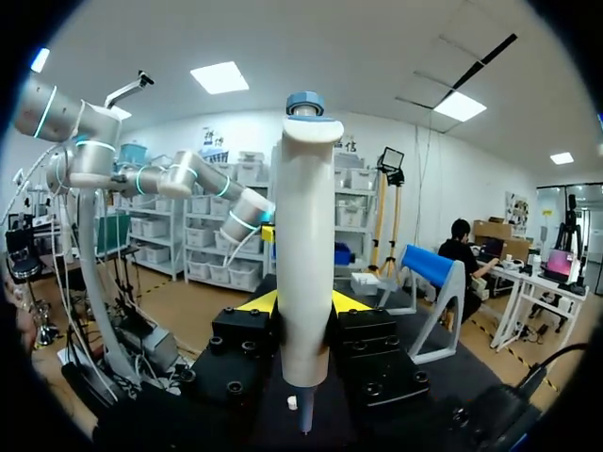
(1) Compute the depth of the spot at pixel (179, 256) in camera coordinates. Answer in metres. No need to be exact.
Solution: The spot at pixel (179, 256) sits about 2.4 m away.
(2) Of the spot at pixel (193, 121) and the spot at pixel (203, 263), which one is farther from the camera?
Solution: Probably the spot at pixel (193, 121).
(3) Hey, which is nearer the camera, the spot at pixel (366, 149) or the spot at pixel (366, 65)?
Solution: The spot at pixel (366, 65) is nearer.
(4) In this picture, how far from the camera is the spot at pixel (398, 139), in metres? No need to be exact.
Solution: That's 2.6 m.
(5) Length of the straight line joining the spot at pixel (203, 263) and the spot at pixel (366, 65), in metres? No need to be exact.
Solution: The distance is about 3.0 m.
